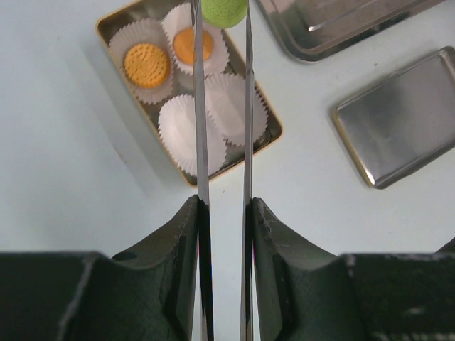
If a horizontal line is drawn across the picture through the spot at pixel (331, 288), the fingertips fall above it.
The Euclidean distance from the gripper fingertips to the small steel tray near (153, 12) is 25.2 cm.
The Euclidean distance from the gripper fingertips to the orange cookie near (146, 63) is 22.5 cm.
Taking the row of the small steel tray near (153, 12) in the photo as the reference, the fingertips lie below it.
